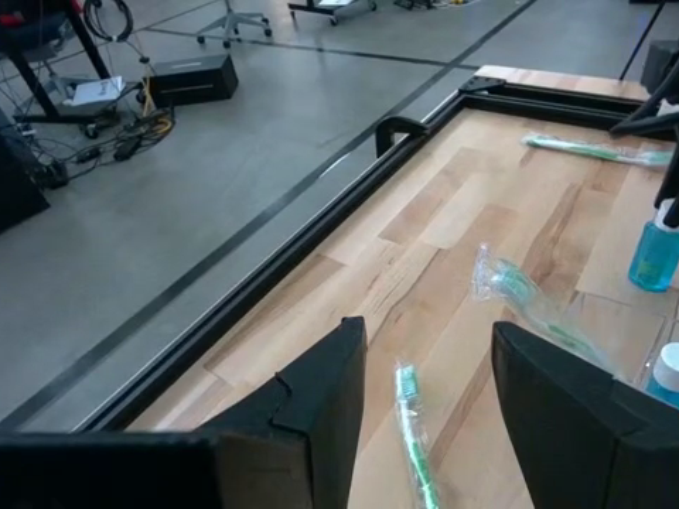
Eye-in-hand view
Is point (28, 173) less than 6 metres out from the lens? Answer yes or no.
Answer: Yes
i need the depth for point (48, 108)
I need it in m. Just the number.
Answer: 3.06
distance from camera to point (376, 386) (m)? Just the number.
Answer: 0.38
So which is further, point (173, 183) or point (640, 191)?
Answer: point (173, 183)
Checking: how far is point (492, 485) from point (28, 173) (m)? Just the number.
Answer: 2.73
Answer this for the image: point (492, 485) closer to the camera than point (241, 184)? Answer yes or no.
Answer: Yes
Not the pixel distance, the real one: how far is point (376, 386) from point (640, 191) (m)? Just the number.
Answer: 0.39
